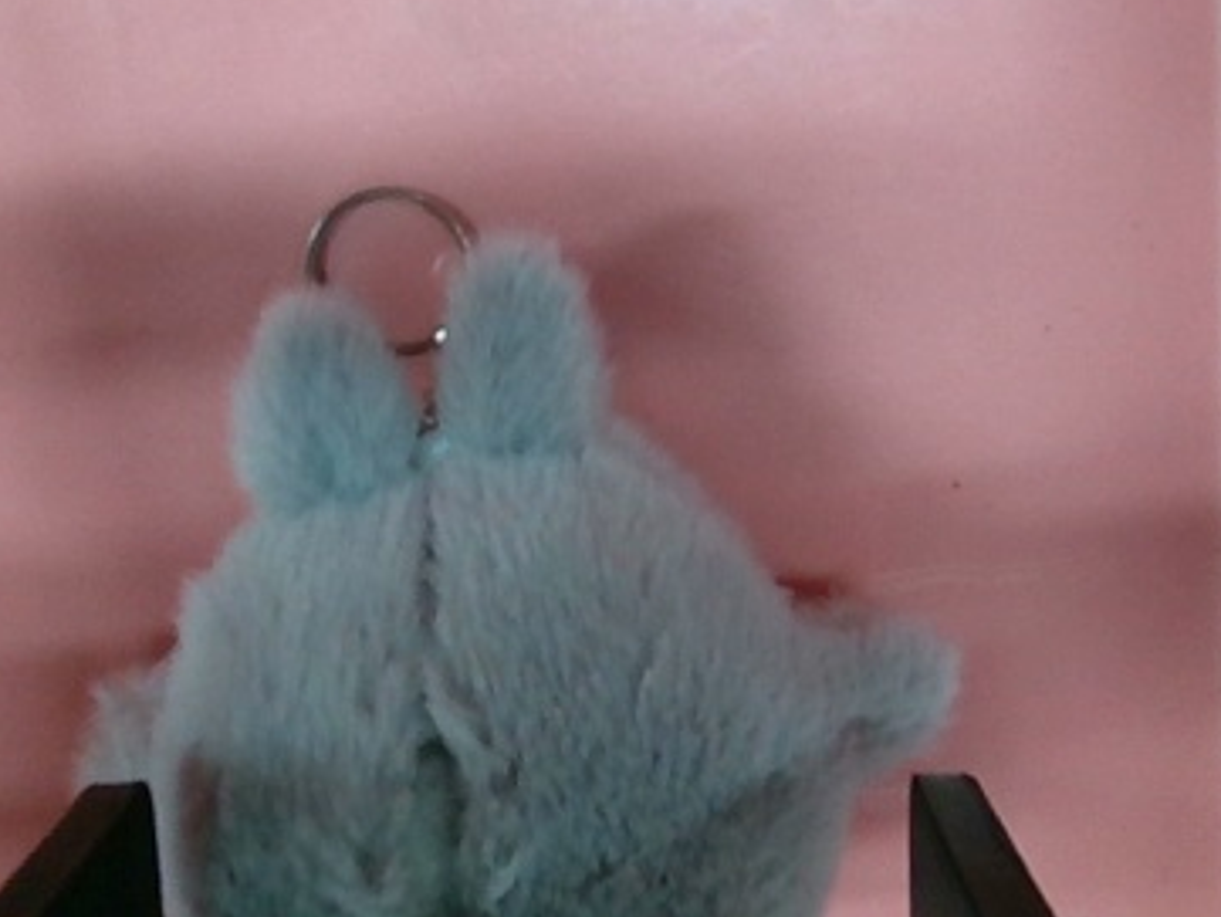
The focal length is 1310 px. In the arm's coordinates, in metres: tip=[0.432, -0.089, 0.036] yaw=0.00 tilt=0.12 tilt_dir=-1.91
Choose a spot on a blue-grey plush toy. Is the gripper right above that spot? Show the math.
Blue-grey plush toy: pixel (515, 800)
Spot straight below the gripper: (533, 806)
Error right in the image ≈ 0.001 m
Error up in the image ≈ 0.016 m
Image right, in the arm's axes = (cos(yaw), sin(yaw)) = (cos(0.00), sin(0.00)) = (1.000, 0.000)
Image up, in the arm's axes = (-sin(yaw), cos(yaw)) = (0.000, 1.000)
Move = error right × image right + error up × image up = 0.001 × (1.000, 0.000) + 0.016 × (0.000, 1.000) = (0.001, 0.016) m
Goal = tip + move = (0.432, -0.089) + (0.001, 0.016) = (0.433, -0.073) m
Length of the move = √(0.001² + 0.016²) = 0.016 m
Lined up (within 0.02 m)? 0.016 < 0.02, so yes
